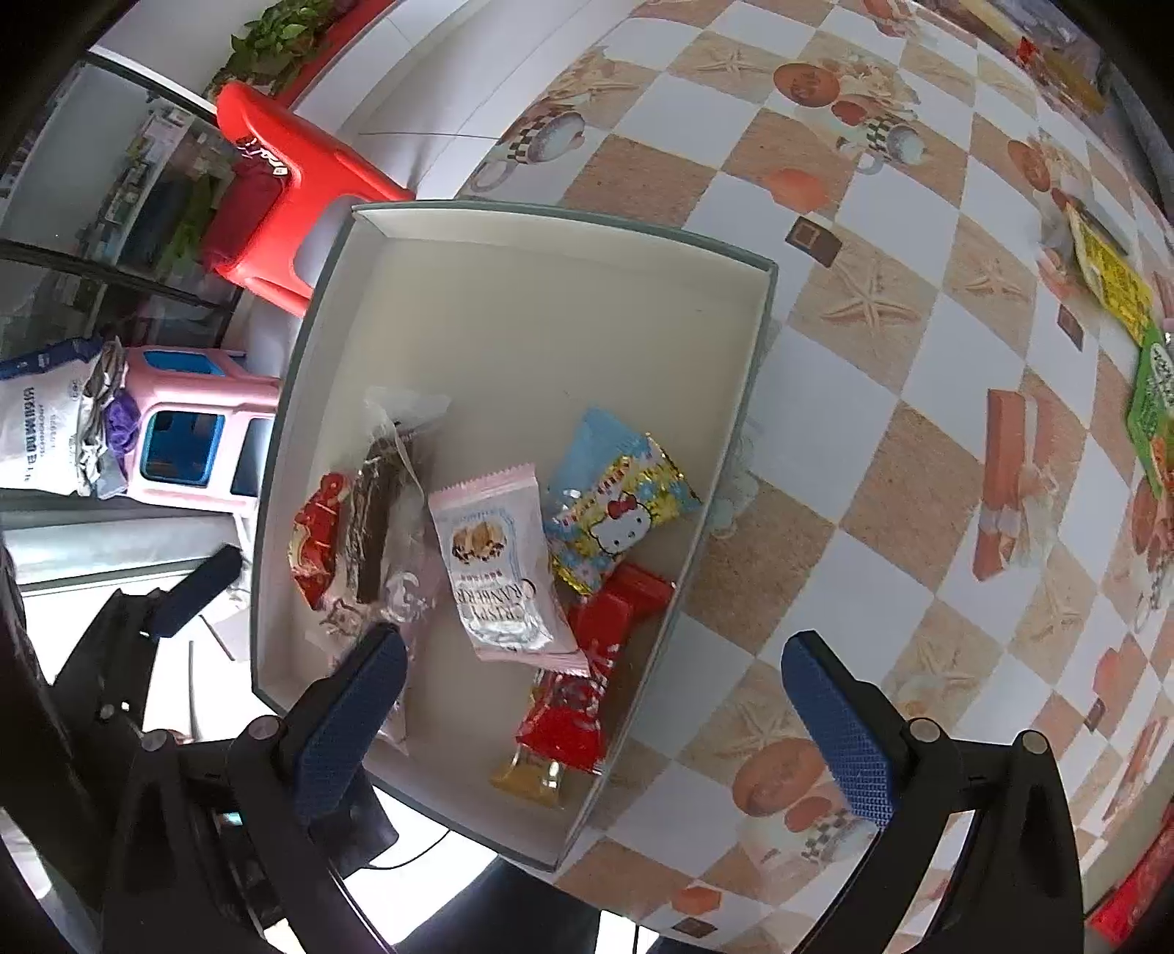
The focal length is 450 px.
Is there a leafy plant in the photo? Yes, a leafy green plant is visible near the top left.
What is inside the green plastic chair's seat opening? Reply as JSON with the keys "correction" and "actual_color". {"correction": "The plastic chair is not green.", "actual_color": "red"}
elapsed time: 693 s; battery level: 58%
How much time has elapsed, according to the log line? The elapsed time is 693 s.
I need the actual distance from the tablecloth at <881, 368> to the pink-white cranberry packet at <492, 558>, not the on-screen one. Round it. Close to 18 cm.
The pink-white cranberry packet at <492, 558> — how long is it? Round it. It measures roughly 8 cm.
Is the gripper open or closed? It is open.
